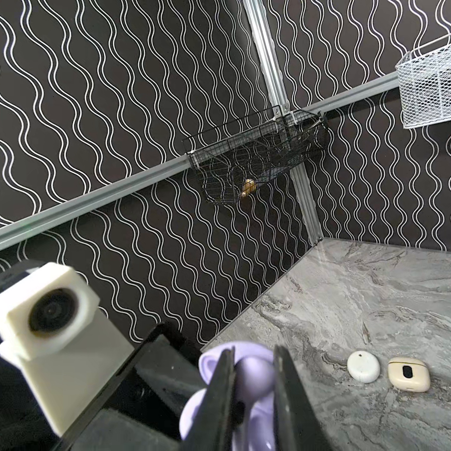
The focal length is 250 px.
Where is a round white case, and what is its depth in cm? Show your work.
Pixel: (363, 366)
Edges: (347, 367), (380, 367)
Size in pixels = 380 − 347 = 33 px
Actual size ≈ 5.0 cm
Depth = focal length × actual size / size in pixels = 250 × 5.0 / 33 = 37.9 cm
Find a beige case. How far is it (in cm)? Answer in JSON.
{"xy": [408, 374], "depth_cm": 36.8}
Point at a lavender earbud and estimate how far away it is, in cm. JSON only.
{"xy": [255, 377], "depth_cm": 7.8}
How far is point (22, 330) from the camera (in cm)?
10.8
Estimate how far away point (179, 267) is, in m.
0.615
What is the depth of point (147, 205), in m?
0.559
